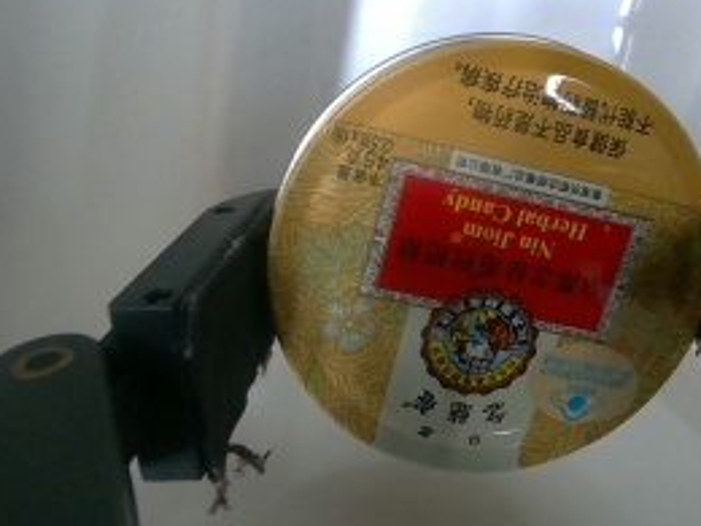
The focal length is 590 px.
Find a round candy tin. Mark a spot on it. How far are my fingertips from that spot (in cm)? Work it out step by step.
Where the fingertips would meet: pixel (474, 235), depth: about 11.2 cm
Round candy tin: pixel (494, 230), depth: about 7.9 cm
Forward = object depth - fingertip depth = 7.9 - 11.2 = -3.3 cm
Right of the fingertips: about 0.0 cm
Down from the fingertips: about -0.3 cm
Total distance = sqrt(forward^2 + right^2 + down^2) = sqrt((-3.3)^2 + 0.0^2 + (-0.3)^2) = 3.3 cm
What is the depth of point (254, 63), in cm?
16.8
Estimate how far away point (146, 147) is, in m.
0.175
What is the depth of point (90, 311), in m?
0.194
